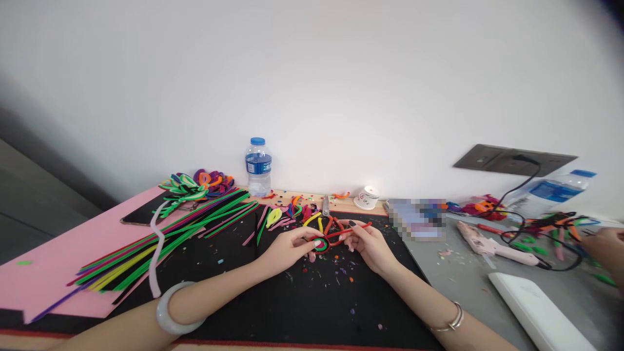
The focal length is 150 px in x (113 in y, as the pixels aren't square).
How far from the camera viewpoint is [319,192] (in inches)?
19.82

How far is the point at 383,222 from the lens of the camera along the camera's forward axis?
433 mm

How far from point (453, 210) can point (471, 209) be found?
0.166 feet

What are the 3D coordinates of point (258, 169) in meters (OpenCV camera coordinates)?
(-0.131, -0.021, 0.376)

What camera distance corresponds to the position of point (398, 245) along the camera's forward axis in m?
0.370

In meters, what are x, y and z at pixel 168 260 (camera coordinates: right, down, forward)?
(-0.263, 0.205, 0.282)

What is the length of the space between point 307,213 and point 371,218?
0.609 feet

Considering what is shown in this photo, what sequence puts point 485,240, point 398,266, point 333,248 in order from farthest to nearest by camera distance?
point 485,240, point 333,248, point 398,266

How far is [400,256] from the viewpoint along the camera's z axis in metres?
0.344

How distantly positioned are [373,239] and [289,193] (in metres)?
0.293

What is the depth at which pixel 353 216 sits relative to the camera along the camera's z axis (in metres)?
0.440

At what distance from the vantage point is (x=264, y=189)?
0.459 meters

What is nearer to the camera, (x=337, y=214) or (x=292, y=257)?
(x=292, y=257)

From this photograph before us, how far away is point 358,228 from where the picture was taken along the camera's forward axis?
306 millimetres

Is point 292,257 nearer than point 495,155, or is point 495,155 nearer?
point 292,257

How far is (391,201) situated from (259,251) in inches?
15.32

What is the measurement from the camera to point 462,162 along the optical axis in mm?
399

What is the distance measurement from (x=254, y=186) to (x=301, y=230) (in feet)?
0.779

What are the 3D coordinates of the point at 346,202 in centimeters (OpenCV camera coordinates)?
(11.3, 11.5, 49.7)

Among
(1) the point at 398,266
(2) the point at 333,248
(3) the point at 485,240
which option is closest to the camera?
(1) the point at 398,266

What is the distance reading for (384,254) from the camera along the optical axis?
271 mm

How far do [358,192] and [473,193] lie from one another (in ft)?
1.270
